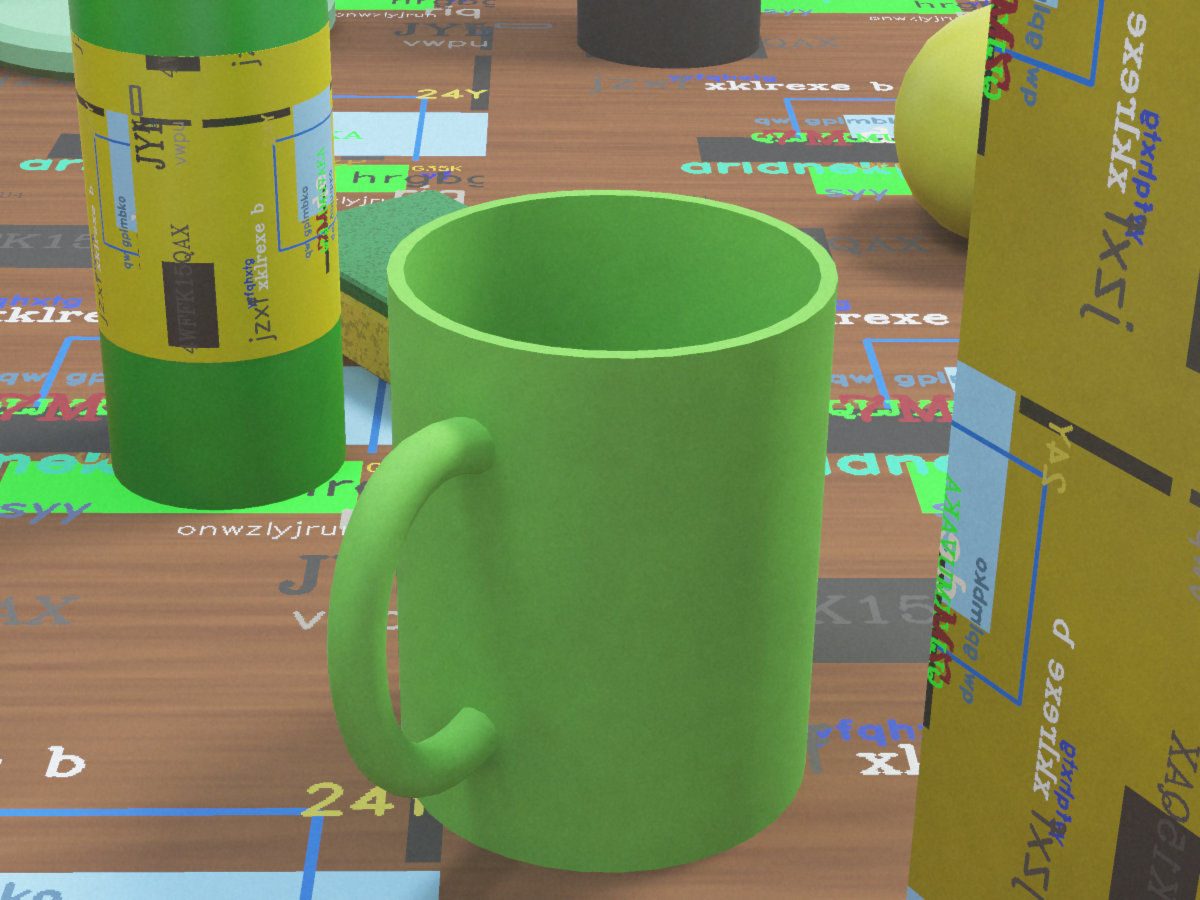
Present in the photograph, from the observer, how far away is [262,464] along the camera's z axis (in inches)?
21.40

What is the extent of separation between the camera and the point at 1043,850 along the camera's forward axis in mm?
357

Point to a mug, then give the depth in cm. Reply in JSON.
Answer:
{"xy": [593, 527], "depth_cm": 38.6}

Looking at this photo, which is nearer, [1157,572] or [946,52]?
[1157,572]

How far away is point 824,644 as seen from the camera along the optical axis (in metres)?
0.49

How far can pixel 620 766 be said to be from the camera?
40.8 cm

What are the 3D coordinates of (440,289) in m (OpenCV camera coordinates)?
(-0.031, -0.031, 0.431)

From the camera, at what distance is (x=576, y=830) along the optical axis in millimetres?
415

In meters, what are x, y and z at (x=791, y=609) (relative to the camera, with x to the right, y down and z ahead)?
(0.036, 0.030, 0.414)

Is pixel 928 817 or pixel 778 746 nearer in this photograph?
pixel 928 817

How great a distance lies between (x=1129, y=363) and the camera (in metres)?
0.31

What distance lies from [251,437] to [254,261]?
46 millimetres

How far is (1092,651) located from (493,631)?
115 millimetres

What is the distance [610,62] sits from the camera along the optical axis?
35.15 inches

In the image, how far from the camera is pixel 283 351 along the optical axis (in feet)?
1.75

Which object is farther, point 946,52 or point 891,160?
point 891,160
